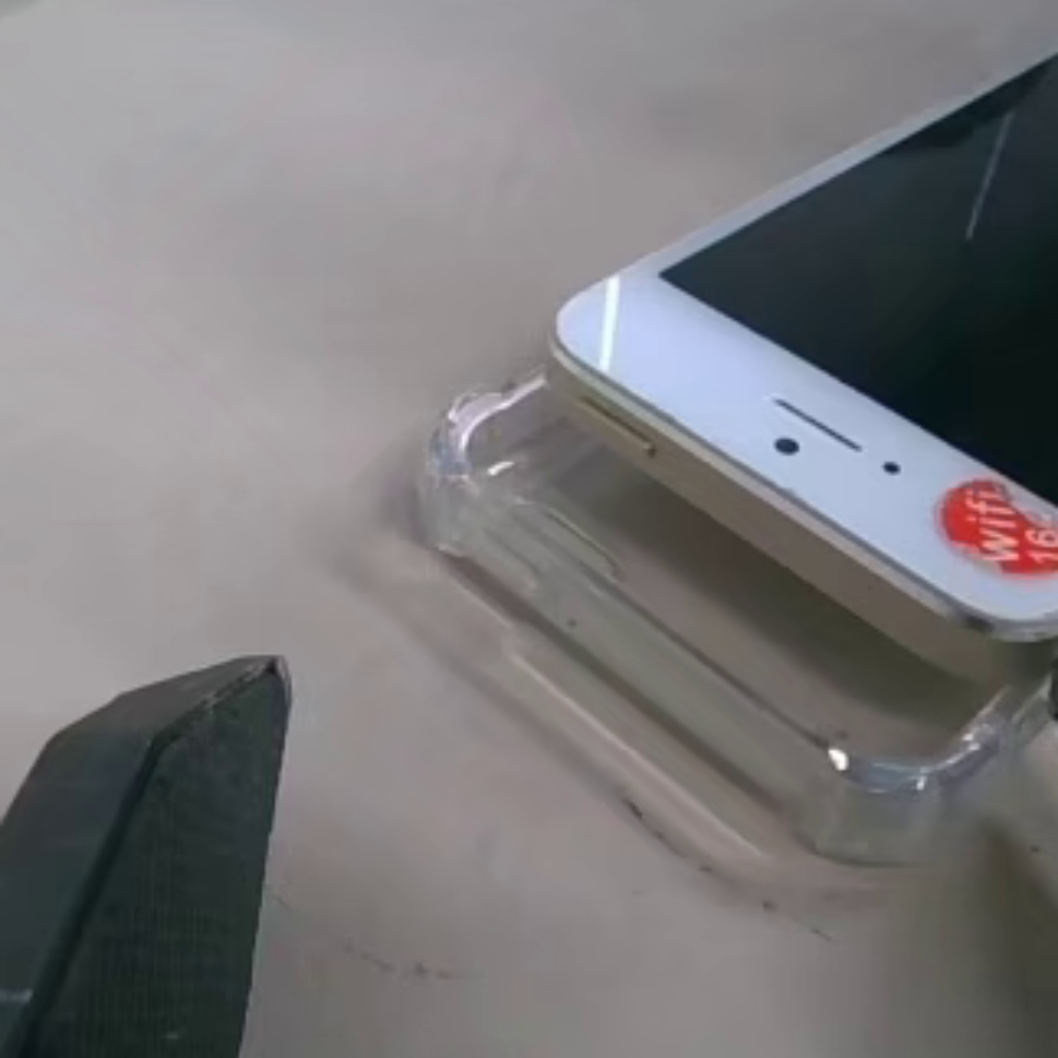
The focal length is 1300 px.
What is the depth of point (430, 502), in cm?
12.6
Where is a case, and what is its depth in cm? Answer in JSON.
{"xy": [797, 751], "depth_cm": 10.8}
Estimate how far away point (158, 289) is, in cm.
14.8
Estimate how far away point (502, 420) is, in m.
0.13
